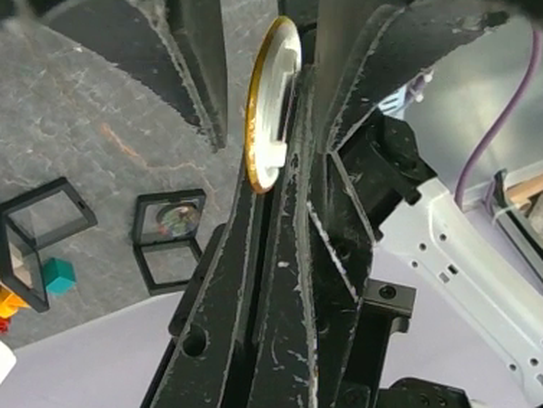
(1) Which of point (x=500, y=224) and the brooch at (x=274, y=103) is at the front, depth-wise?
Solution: the brooch at (x=274, y=103)
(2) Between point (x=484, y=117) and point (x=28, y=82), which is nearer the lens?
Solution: point (x=28, y=82)
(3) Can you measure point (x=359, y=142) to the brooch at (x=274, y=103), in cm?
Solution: approximately 37.9 centimeters
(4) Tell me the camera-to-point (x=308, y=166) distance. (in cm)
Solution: approximately 17.1 centimeters
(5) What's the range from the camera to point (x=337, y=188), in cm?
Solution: approximately 20.2 centimeters
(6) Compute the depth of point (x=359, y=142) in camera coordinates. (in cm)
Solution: approximately 52.5 centimeters
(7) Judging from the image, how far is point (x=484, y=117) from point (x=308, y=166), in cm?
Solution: approximately 62.2 centimeters
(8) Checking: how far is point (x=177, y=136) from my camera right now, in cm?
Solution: approximately 57.5 centimeters
